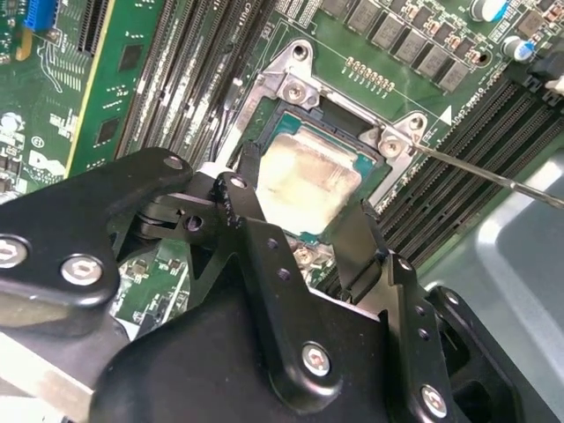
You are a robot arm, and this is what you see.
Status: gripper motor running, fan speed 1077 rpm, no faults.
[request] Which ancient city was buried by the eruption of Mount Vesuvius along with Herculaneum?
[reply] Pompeii
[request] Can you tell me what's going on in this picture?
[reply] A black robotic gripper is positioned over a processor in its socket on a green computer motherboard with rows of memory slots.
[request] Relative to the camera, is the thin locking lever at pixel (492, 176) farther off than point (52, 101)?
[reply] no
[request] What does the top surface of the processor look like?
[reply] Silvery with smeared, blotchy marks
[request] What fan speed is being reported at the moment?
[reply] The reported fan speed is 1077 rpm.
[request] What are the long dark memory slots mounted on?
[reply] The memory slots are on the green circuit board.
